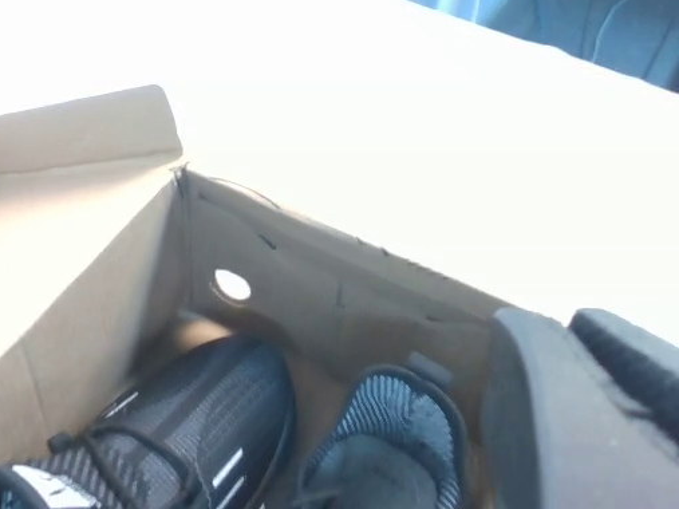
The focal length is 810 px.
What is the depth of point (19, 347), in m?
0.373
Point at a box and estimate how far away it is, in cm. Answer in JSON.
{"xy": [52, 253], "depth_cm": 41.3}
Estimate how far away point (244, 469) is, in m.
0.404
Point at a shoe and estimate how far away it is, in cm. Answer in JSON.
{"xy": [394, 452], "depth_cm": 38.0}
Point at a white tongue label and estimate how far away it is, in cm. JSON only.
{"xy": [46, 482], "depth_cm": 34.0}
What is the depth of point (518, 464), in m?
0.075
